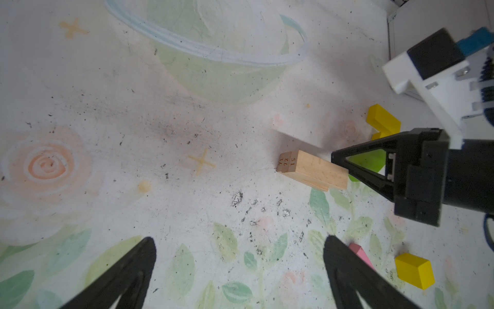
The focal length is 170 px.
Measured sideways from the fingers, the position of the yellow cube @ x=414, y=267 is 25.4cm right.
Moving straight along its axis, the tool tip reaches the level of the yellow cube @ x=414, y=267 after 8.9cm.
To line up on the yellow cube @ x=414, y=267, the camera view shows the gripper should go down.
